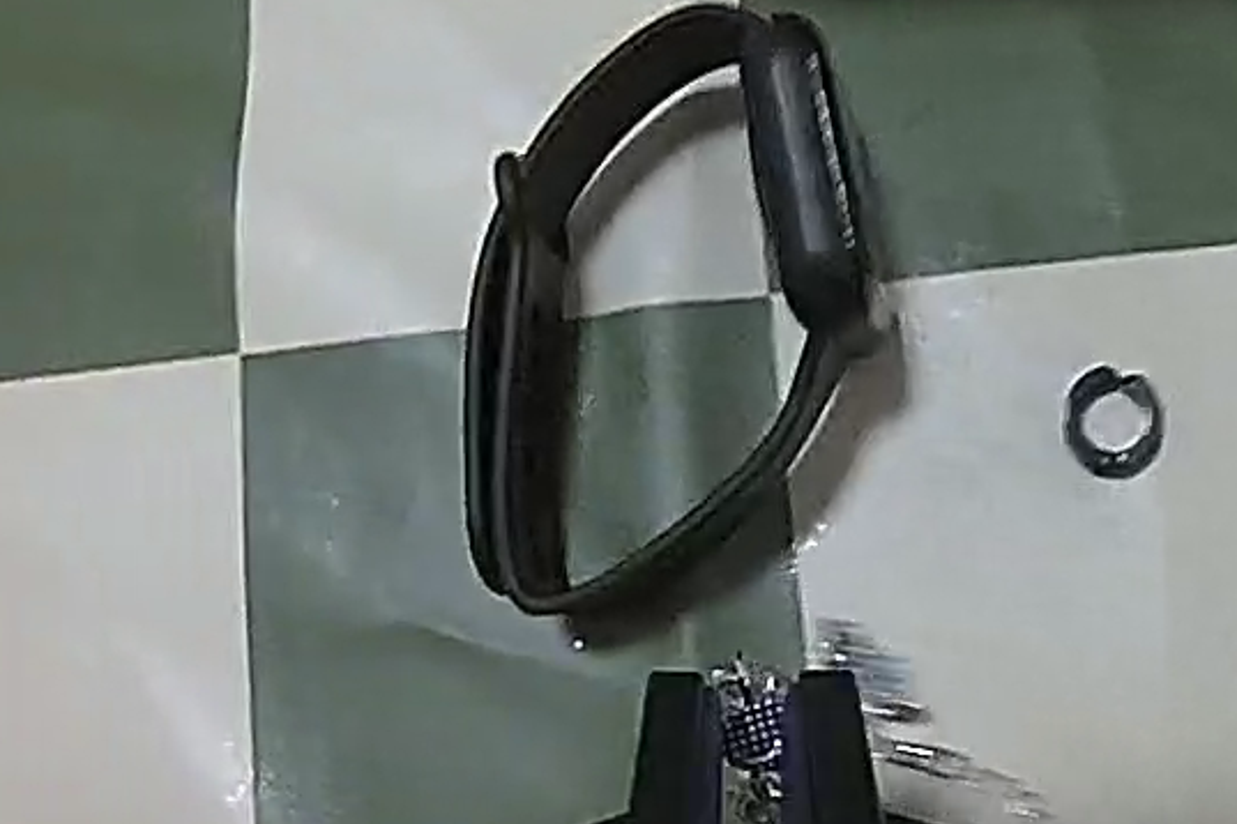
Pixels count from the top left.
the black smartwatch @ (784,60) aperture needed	5.1 centimetres.
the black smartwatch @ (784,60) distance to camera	16.2 centimetres.
